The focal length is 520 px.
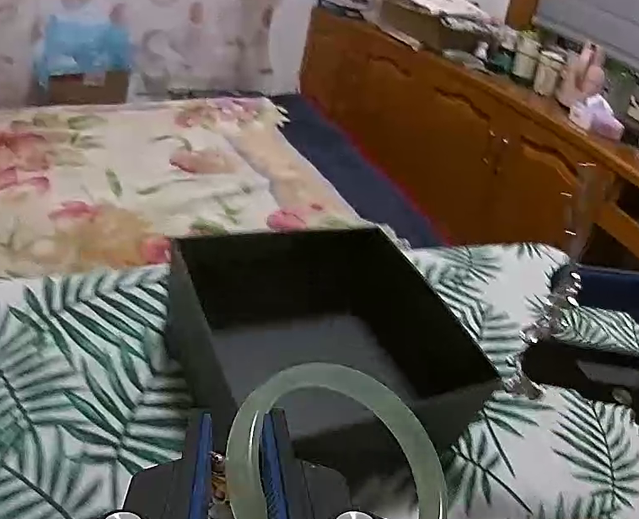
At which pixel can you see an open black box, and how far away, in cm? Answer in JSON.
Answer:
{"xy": [206, 330], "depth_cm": 20.9}

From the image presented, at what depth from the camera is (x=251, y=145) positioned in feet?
4.057

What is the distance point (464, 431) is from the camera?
252 mm

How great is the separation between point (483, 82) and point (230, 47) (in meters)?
1.070

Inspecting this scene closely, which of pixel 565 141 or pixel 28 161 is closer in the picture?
pixel 28 161

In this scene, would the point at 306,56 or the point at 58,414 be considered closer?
the point at 58,414

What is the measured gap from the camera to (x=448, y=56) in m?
1.649

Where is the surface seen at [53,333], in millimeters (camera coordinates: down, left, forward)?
(39, 143, 253)

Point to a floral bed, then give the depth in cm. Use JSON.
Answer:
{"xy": [37, 187], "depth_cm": 87.0}

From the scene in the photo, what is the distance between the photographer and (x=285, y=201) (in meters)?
1.034

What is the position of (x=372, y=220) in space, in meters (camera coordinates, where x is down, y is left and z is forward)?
(-0.080, -0.108, 1.056)

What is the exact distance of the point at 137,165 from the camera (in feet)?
3.397

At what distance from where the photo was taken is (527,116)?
139.8cm

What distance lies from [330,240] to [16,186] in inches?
32.19

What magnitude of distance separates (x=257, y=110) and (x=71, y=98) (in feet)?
2.359

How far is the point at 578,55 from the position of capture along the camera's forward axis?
1556mm

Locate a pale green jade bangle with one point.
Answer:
(408, 423)

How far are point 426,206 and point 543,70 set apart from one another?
2.146 ft

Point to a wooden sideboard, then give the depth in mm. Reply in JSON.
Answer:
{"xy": [492, 128], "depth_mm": 1501}

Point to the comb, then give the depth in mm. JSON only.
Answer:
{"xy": [565, 291], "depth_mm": 209}

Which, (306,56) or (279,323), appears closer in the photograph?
(279,323)

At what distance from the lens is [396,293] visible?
0.980 feet
